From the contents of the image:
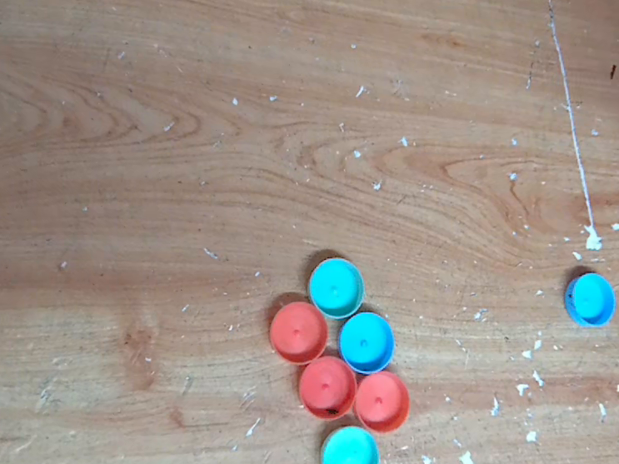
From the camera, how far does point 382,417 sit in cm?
25.4

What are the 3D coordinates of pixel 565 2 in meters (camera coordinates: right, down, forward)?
(0.152, -0.125, 0.339)

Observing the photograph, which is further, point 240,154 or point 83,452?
point 240,154

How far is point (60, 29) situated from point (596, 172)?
11.19 inches

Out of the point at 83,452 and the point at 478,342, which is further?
the point at 478,342

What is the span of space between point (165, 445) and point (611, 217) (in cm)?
26.2

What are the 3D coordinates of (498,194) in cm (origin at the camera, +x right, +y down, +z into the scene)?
(10.2, -1.8, 29.9)

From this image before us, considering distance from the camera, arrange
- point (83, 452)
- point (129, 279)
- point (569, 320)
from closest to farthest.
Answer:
1. point (83, 452)
2. point (129, 279)
3. point (569, 320)

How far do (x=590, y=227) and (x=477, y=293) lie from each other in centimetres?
8.1

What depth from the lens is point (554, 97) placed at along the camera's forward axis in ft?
1.054

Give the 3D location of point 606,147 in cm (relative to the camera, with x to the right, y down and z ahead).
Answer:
(17.2, -4.4, 32.2)

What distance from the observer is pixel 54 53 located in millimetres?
264

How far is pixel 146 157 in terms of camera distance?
0.859 feet

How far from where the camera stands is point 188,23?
0.924 feet

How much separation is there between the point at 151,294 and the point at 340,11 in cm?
16.6

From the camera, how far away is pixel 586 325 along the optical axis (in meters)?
0.290

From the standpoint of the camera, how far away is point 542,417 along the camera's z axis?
27.4 cm

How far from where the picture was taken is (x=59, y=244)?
9.63 inches

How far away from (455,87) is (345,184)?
8.4 centimetres

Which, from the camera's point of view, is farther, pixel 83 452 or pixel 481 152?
pixel 481 152

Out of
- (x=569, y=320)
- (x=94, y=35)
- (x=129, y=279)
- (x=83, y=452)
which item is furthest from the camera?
(x=569, y=320)

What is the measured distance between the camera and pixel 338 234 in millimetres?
273

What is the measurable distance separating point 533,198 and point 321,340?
14.1cm
